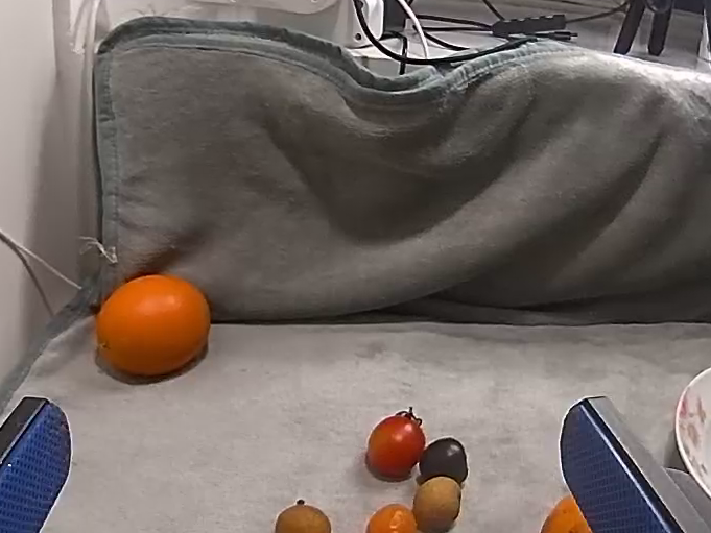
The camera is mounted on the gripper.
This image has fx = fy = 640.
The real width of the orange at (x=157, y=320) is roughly 73 mm.
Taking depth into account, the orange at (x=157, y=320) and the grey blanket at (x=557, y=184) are 282 mm apart.
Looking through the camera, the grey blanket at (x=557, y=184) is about 423 mm away.
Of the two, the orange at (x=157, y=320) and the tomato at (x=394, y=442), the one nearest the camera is the tomato.
